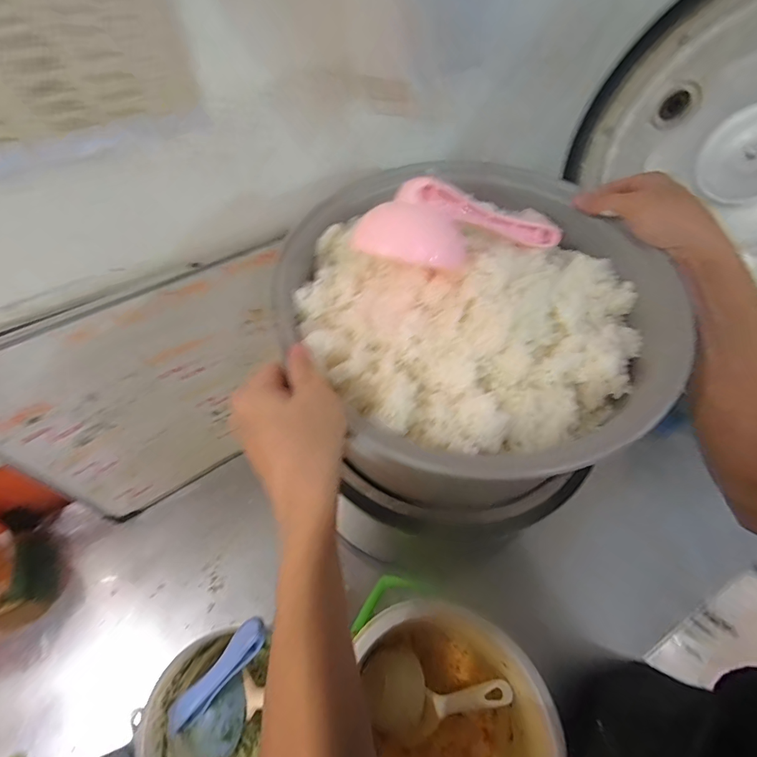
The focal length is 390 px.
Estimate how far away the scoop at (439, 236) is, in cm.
34.6
